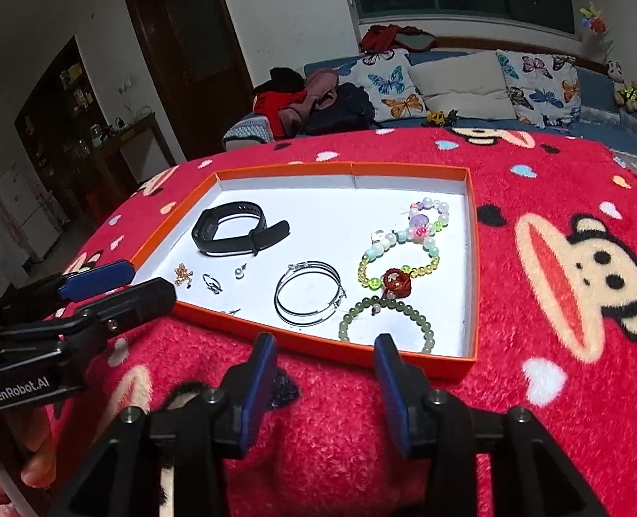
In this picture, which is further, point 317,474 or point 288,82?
point 288,82

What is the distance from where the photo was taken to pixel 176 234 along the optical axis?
11.91 inches

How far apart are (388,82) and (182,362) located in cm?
168.8

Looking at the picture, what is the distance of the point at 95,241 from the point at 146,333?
13.31 inches

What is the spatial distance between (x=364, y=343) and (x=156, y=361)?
16.1cm

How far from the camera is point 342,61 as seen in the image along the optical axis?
148.5cm

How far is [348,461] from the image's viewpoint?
12.1 cm

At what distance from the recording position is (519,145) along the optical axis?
1.004ft

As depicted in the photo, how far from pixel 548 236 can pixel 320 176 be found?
234 millimetres

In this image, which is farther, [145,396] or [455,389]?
[145,396]

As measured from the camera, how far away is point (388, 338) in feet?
0.37

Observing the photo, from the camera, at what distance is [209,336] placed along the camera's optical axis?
200 mm

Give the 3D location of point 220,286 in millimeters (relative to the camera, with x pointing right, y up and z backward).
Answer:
(-84, -23, -236)

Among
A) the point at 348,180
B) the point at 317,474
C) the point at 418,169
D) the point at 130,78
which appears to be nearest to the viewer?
the point at 317,474

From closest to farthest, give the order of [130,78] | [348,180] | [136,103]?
[348,180] < [130,78] < [136,103]

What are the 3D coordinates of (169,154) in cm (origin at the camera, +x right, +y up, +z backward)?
(-140.7, 98.5, -234.2)

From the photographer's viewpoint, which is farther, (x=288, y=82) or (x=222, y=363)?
(x=288, y=82)

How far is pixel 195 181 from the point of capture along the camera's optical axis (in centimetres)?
45.3

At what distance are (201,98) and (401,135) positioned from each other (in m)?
2.39

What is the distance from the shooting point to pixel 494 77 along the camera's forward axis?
1.19 metres

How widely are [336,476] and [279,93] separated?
5.091ft

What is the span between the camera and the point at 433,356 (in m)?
0.12

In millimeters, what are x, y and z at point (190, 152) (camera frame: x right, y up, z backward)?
(-1168, 968, -2330)
